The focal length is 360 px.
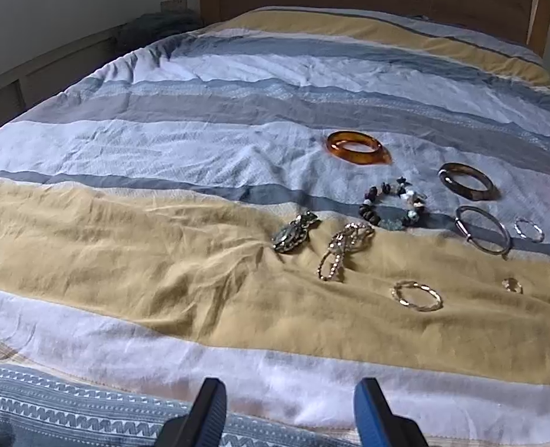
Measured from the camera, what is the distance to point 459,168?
0.433m

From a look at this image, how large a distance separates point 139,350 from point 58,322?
0.255 ft

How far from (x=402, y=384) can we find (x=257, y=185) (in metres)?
0.253

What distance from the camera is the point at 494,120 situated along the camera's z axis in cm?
64.3

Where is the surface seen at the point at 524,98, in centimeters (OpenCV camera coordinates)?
(77.3, -44.2, 91.0)

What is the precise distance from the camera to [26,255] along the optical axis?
0.309m

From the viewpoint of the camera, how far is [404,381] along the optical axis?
0.202m

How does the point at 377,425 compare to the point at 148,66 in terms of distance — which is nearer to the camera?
the point at 377,425

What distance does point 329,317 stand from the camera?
244mm

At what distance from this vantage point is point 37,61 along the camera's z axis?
124.7 cm

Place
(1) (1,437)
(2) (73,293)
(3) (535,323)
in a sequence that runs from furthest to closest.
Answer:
(2) (73,293) → (3) (535,323) → (1) (1,437)

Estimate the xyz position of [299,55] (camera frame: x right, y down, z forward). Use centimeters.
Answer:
(6.5, -50.4, 99.7)

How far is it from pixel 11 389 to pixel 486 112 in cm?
89.4

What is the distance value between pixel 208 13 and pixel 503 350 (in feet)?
6.823

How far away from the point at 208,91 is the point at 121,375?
0.611 metres

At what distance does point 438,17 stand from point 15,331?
6.599 feet

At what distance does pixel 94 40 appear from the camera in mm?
1558

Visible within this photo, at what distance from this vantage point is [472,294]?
10.16 inches

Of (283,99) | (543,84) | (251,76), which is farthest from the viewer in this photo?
(543,84)

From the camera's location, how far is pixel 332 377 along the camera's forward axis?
0.686 feet

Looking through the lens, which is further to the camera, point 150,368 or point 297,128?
point 297,128

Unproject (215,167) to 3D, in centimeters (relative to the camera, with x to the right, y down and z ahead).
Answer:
(-7.0, -6.8, 42.2)

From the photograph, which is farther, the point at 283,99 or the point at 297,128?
the point at 283,99
